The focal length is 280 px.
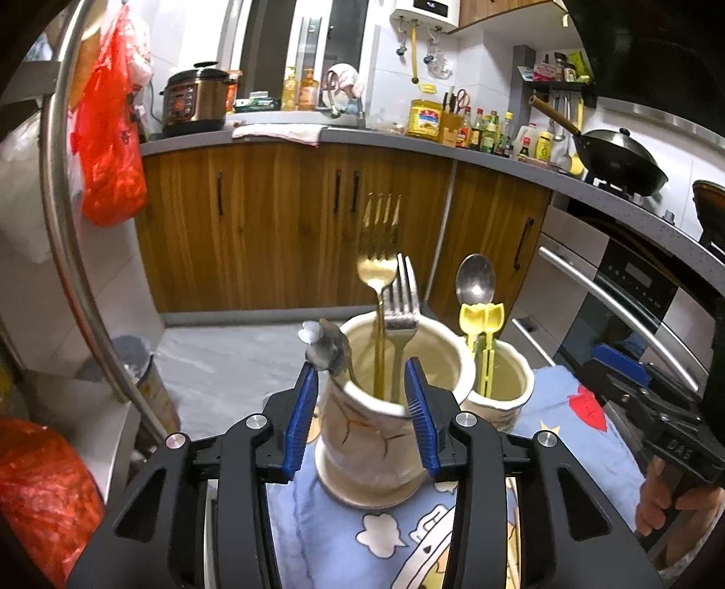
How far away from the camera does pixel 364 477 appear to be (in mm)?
154

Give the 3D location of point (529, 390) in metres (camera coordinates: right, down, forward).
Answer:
(0.126, 0.069, 0.178)

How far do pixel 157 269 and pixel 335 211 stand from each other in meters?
0.733

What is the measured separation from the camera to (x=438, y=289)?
1.146 metres

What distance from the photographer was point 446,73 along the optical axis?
112.5 cm

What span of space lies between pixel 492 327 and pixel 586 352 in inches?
18.72

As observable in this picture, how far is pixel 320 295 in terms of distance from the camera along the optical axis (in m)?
1.124

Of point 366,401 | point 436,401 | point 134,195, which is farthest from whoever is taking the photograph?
point 134,195

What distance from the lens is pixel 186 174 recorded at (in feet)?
2.366

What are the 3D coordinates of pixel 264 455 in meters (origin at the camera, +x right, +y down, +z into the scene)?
(-0.027, 0.042, 0.064)

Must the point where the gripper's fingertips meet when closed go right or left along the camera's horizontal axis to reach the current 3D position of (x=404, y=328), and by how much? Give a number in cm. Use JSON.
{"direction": "right", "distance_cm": 2.7}

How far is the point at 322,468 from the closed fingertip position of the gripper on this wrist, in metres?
0.136

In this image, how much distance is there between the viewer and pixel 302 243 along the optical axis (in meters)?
0.978

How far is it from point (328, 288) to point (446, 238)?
0.511 m

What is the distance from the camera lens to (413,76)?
1.122 m

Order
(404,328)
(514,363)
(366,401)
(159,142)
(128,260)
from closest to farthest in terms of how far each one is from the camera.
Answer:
(366,401) → (404,328) → (514,363) → (159,142) → (128,260)

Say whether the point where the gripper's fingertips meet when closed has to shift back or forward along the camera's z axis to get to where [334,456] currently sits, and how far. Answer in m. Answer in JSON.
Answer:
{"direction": "forward", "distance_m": 0.028}

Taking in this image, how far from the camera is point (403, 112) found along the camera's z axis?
1220 mm

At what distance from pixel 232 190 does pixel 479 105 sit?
47.31 inches

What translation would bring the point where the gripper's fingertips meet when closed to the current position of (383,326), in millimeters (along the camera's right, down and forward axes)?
(13, -17, 46)

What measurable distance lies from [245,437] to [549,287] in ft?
2.340

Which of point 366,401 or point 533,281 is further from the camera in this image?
point 533,281

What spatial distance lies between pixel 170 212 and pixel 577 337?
1257 millimetres

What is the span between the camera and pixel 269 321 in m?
1.140

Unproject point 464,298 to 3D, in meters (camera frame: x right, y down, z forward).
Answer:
(0.084, -0.001, 0.224)

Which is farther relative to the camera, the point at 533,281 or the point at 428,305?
the point at 428,305

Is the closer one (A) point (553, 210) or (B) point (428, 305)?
(A) point (553, 210)
